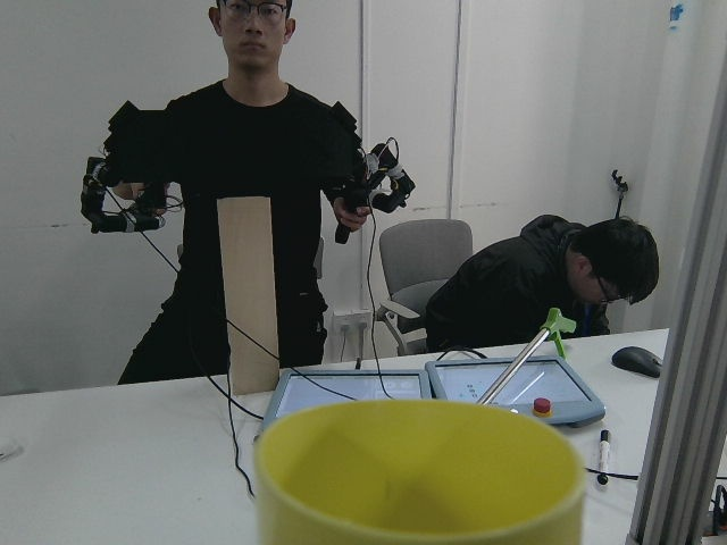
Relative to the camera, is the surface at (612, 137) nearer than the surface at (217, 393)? No.
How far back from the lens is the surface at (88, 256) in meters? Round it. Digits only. 2.1
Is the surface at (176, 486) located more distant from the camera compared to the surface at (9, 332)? No.
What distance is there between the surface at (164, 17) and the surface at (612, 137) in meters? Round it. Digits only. 2.0
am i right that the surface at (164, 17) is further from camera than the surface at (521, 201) No.
